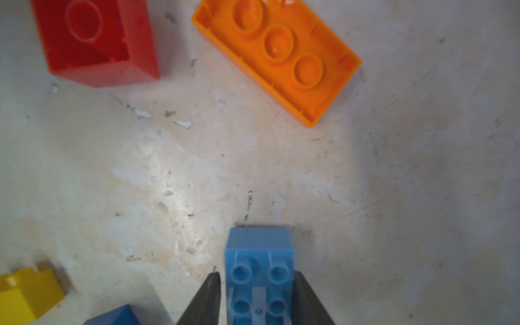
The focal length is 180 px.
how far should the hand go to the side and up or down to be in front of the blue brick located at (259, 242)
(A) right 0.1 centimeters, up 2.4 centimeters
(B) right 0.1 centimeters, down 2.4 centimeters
A
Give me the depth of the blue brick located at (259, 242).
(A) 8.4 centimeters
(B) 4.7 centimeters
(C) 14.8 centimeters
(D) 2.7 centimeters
A
